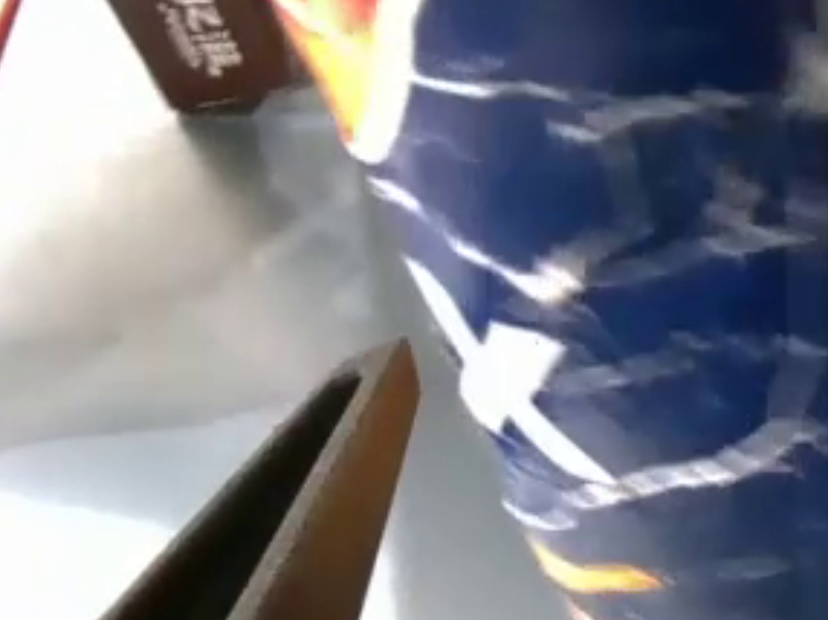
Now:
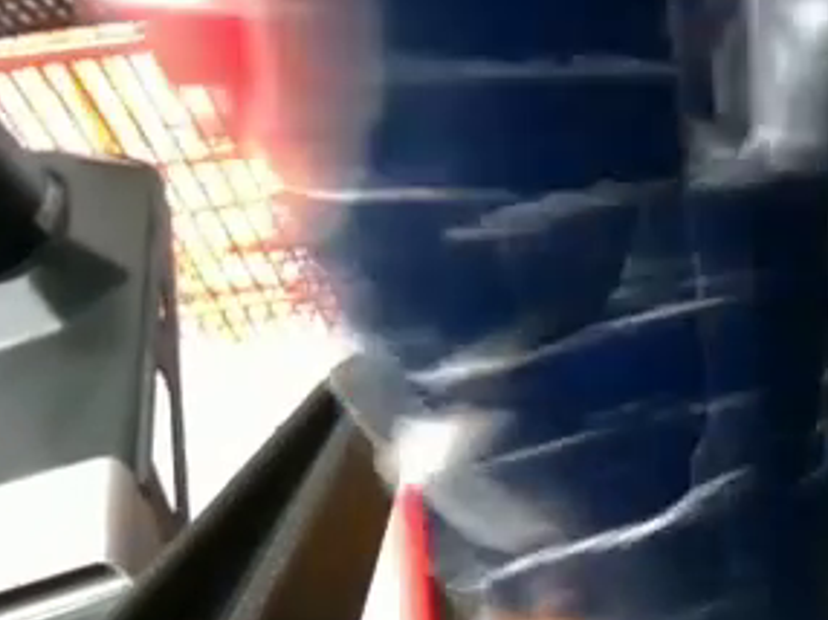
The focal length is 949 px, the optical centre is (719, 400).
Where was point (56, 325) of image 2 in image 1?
out of view
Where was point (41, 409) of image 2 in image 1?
out of view
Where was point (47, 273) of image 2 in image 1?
out of view
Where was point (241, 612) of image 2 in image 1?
on the gripper
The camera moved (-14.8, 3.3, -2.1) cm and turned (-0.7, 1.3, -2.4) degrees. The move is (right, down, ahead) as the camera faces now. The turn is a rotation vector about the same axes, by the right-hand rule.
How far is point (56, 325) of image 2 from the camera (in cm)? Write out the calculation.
In image 1: out of view, so can't triangulate
Depth: about 42.2 cm
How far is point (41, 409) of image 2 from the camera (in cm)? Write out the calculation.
In image 1: out of view, so can't triangulate
Depth: about 39.6 cm
